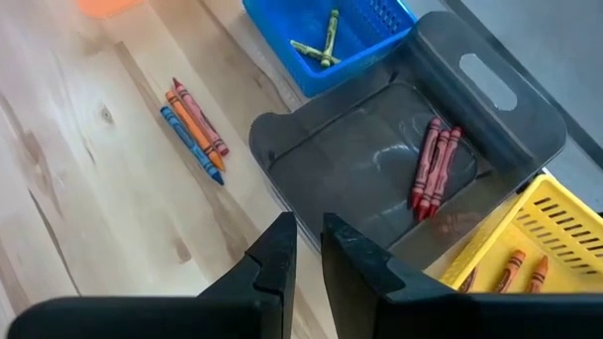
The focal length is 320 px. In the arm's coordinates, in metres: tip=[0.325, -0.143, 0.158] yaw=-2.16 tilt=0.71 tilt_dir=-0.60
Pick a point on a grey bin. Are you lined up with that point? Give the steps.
Grey bin: at (509, 123)
Where the gripper would land if lowered straight down: (294, 267)
Gap right in the image ≈ 0.171 m
Gap up in the image ≈ 0.107 m
Image right, in the arm's axes = (cos(yaw), sin(yaw)) = (cos(-2.16), sin(-2.16)) = (-0.556, -0.831)
Image up, in the arm's axes = (-sin(yaw), cos(yaw)) = (0.831, -0.556)
Move = gap right · image right + gap up · image up = 0.171 · (-0.556, -0.831) + 0.107 · (0.831, -0.556) = (-0.006, -0.202) m
Target = tip + move = (0.325, -0.143) + (-0.006, -0.202) = (0.319, -0.345) m
Length of the move = √((-0.006)² + (-0.202)²) = 0.202 m
Lined up (within 0.02 m)? 0.202 ≥ 0.02, so no
